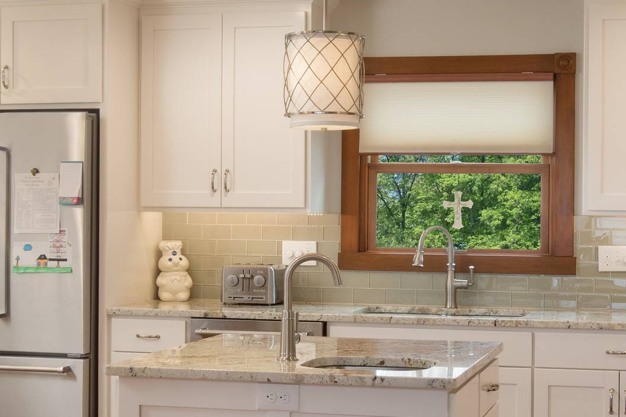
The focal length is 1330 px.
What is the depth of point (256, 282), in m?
6.492
